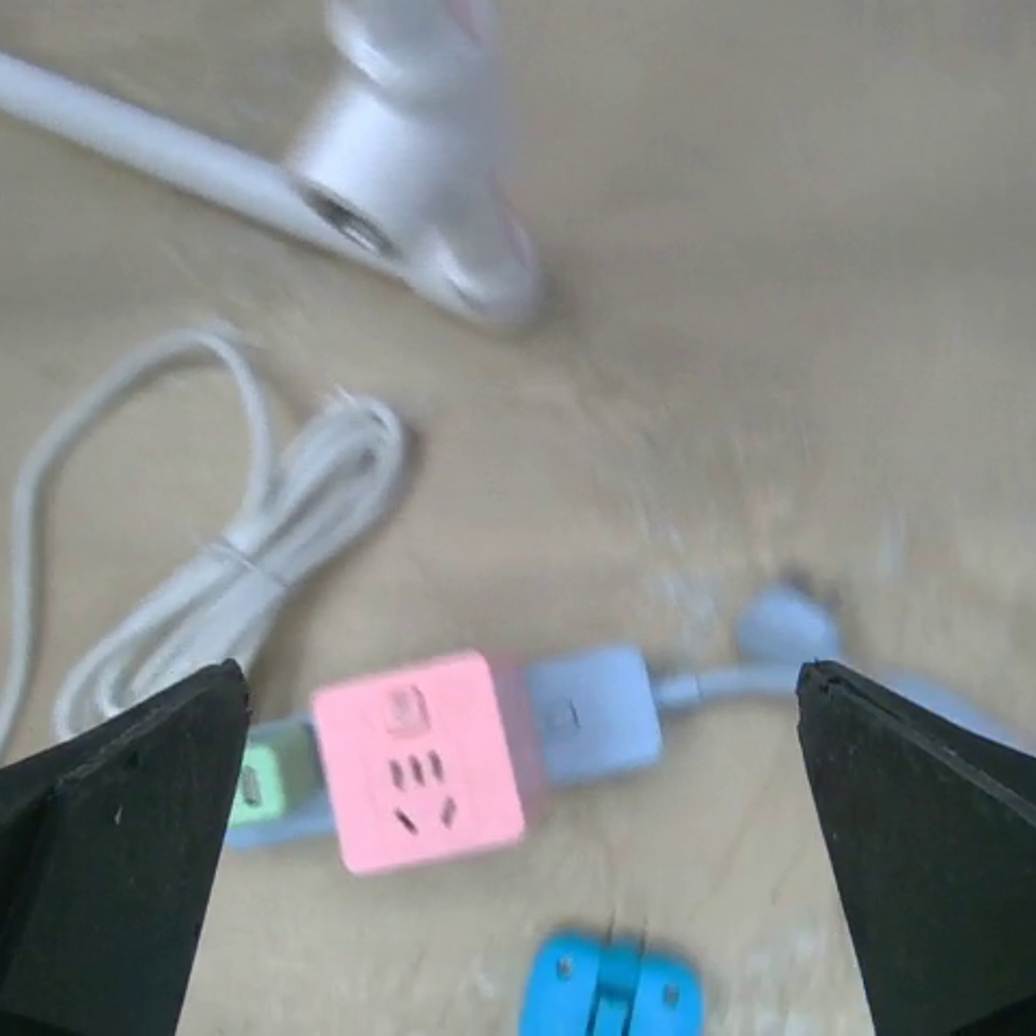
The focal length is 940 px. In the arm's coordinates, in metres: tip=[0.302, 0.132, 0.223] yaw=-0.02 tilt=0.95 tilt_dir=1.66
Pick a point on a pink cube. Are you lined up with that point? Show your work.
Pink cube: at (426, 728)
Where the gripper would land if lowered vertically: (609, 672)
Error right in the image ≈ -0.051 m
Error up in the image ≈ -0.016 m
Image right, in the arm's axes = (cos(yaw), sin(yaw)) = (cos(-0.02), sin(-0.02)) = (1.000, -0.020)
Image up, in the arm's axes = (-sin(yaw), cos(yaw)) = (0.020, 1.000)
Move = error right × image right + error up × image up = -0.051 × (1.000, -0.020) + (-0.016) × (0.020, 1.000) = (-0.051, -0.015) m
Target = tip + move = (0.302, 0.132) + (-0.051, -0.015) = (0.251, 0.117) m
Length of the move = √((-0.051)² + (-0.015)²) = 0.053 m
Lined up (within 0.02 m)? 0.053 ≥ 0.02, so no
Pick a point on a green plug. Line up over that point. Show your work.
Green plug: at (279, 775)
Where the gripper would land if lowered vertically: (609, 672)
Error right in the image ≈ -0.103 m
Error up in the image ≈ -0.033 m
Image right, in the arm's axes = (cos(yaw), sin(yaw)) = (cos(-0.02), sin(-0.02)) = (1.000, -0.020)
Image up, in the arm's axes = (-sin(yaw), cos(yaw)) = (0.020, 1.000)
Move = error right × image right + error up × image up = -0.103 × (1.000, -0.020) + (-0.033) × (0.020, 1.000) = (-0.104, -0.031) m
Target = tip + move = (0.302, 0.132) + (-0.104, -0.031) = (0.198, 0.101) m
Length of the move = √((-0.104)² + (-0.031)²) = 0.109 m
Already lined up (within 0.02 m)? 0.109 ≥ 0.02, so no
